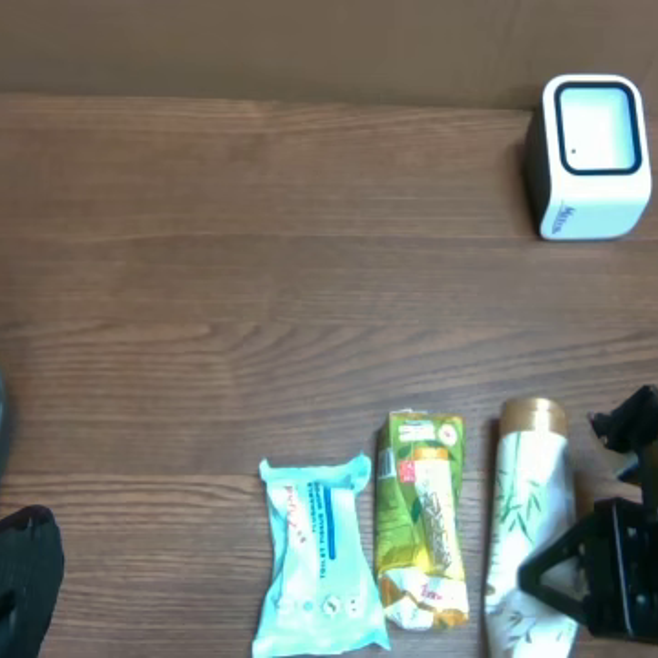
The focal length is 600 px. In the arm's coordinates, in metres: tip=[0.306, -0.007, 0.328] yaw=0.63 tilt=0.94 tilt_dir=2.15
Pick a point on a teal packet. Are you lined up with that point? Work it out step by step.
Teal packet: at (320, 620)
Where the gripper would land if it went straight down: (320, 613)
Error right in the image ≈ 0.000 m
Error up in the image ≈ -0.004 m
Image right, in the arm's axes = (cos(yaw), sin(yaw)) = (cos(0.63), sin(0.63)) = (0.808, 0.589)
Image up, in the arm's axes = (-sin(yaw), cos(yaw)) = (-0.589, 0.808)
Move = error right * image right + error up * image up = 0.000 * (0.808, 0.589) + (-0.004) * (-0.589, 0.808) = (0.002, -0.003) m
Goal = tip + move = (0.306, -0.007) + (0.002, -0.003) = (0.308, -0.010) m
Distance to move = sqrt(0.002^2 + (-0.003)^2) = 0.004 m
Lined up (within 0.02 m)? 0.004 < 0.02, so yes
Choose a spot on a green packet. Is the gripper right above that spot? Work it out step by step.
Green packet: at (423, 439)
Where the gripper would land if it went straight down: (320, 613)
Error right in the image ≈ 0.064 m
Error up in the image ≈ 0.106 m
Image right, in the arm's axes = (cos(yaw), sin(yaw)) = (cos(0.63), sin(0.63)) = (0.808, 0.589)
Image up, in the arm's axes = (-sin(yaw), cos(yaw)) = (-0.589, 0.808)
Move = error right * image right + error up * image up = 0.064 * (0.808, 0.589) + 0.106 * (-0.589, 0.808) = (-0.011, 0.123) m
Goal = tip + move = (0.306, -0.007) + (-0.011, 0.123) = (0.295, 0.116) m
Distance to move = sqrt((-0.011)^2 + 0.123^2) = 0.123 m
Lined up (within 0.02 m)? 0.123 >= 0.02, so no
